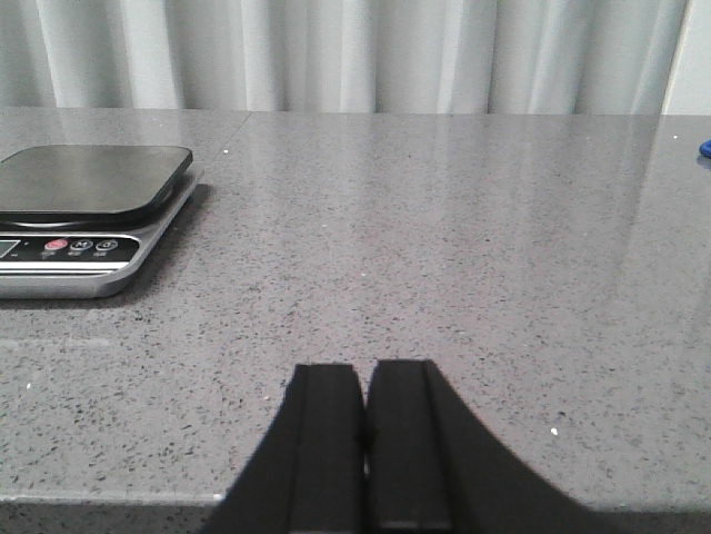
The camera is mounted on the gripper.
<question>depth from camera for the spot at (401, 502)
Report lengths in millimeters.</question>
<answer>74 millimeters, roughly.</answer>
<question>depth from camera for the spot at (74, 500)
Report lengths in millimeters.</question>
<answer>196 millimeters, roughly.</answer>
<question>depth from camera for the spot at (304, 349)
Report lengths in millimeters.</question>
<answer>273 millimeters, roughly.</answer>
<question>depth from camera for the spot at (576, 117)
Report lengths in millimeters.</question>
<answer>751 millimeters, roughly.</answer>
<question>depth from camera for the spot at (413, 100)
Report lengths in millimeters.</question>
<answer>781 millimeters, roughly.</answer>
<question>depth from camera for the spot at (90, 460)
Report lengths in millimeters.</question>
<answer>211 millimeters, roughly.</answer>
